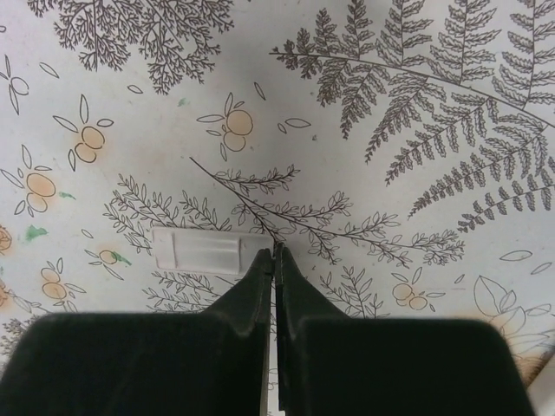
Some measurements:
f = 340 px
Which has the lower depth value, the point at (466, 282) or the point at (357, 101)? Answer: the point at (357, 101)
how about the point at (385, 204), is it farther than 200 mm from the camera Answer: no
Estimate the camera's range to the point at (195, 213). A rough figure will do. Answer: about 148 mm
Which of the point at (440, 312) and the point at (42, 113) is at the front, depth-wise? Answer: the point at (42, 113)
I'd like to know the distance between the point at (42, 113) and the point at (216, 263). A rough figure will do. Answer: about 94 mm
